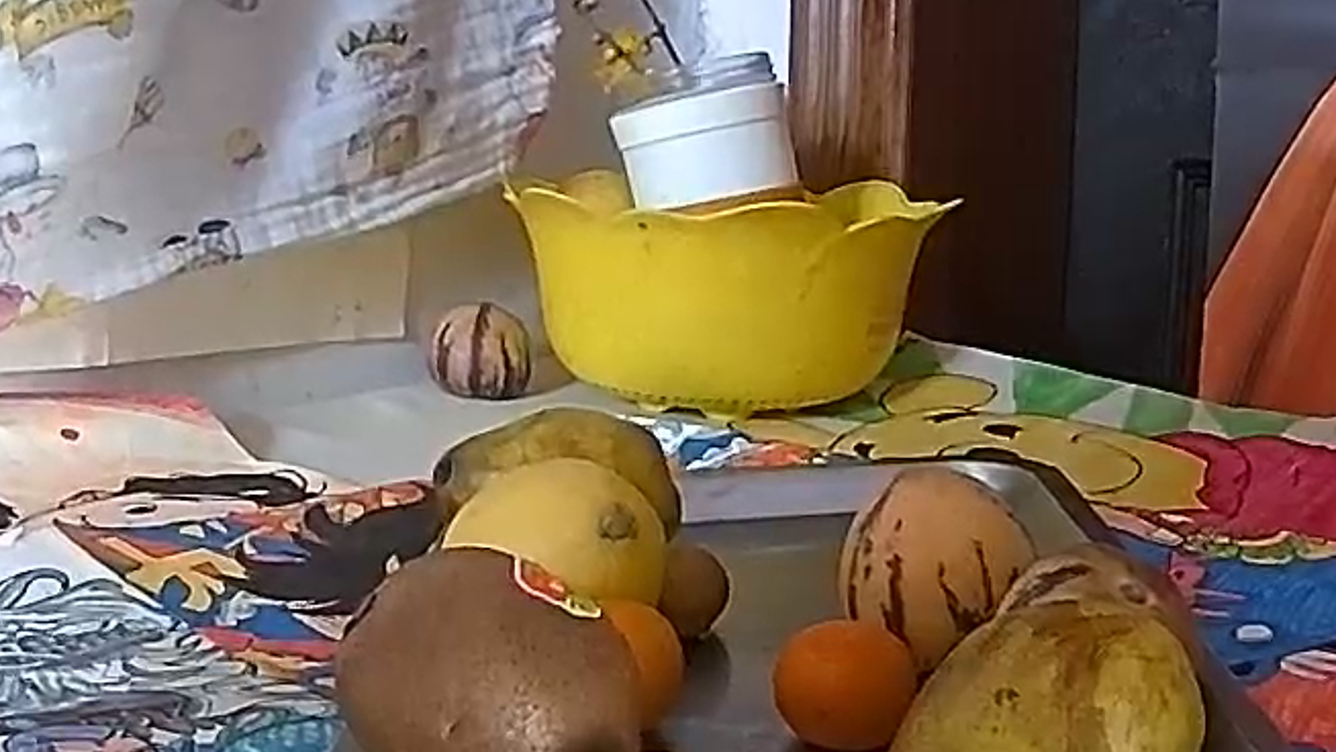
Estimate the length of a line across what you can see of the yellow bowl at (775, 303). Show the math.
Actual size ≈ 17.0 cm
Opposite edges: (540, 288), (906, 302)
Apparent size = sqrt((906 - 540)^2 + (302 - 288)^2) = 366 px
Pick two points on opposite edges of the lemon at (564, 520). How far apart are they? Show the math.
Actual size ≈ 5.1 cm
Opposite edges: (479, 487), (666, 559)
Apparent size = sqrt((666 - 479)^2 + (559 - 487)^2) = 200 px
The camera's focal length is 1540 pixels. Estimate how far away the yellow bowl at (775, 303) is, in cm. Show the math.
Distance = focal length * actual size / apparent size = 1540 * 17.0 / 366 = 71.5 cm
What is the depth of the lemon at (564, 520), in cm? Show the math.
Distance = focal length * actual size / apparent size = 1540 * 5.1 / 200 = 39.3 cm
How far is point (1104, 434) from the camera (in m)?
0.680
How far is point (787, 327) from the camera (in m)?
0.675
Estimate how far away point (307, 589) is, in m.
0.459
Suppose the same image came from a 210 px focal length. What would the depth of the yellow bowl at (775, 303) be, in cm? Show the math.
Distance = focal length * actual size / apparent size = 210 * 17.0 / 366 = 9.8 cm
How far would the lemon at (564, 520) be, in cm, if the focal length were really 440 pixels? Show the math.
Distance = focal length * actual size / apparent size = 440 * 5.1 / 200 = 11.2 cm
